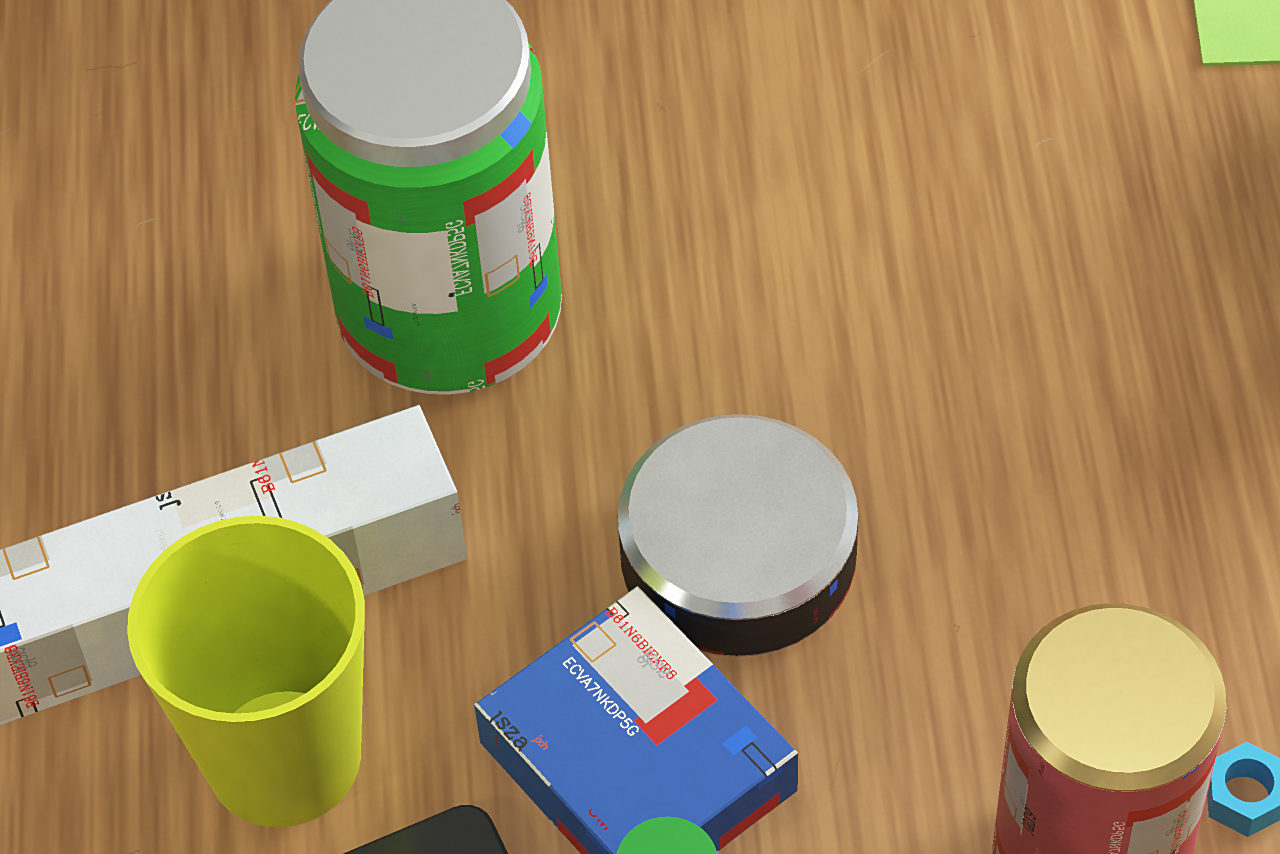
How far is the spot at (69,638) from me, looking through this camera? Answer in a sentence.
From the viewpoint of this photo, the spot at (69,638) is 1.142 m away.
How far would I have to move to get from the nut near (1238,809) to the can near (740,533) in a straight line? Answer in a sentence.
The actual distance between the nut near (1238,809) and the can near (740,533) is close to 0.195 m.
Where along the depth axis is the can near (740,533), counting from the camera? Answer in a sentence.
Measured from the camera, the can near (740,533) is 1.162 m away.
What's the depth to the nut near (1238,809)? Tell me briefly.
The nut near (1238,809) sits 1.120 m from the camera.
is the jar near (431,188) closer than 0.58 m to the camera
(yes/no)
no
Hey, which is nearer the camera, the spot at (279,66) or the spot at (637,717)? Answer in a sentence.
Of the spot at (279,66) and the spot at (637,717), the one in front from the camera's view is the spot at (637,717).
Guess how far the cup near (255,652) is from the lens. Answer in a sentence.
The distance between the lens and the cup near (255,652) is 1.149 m.
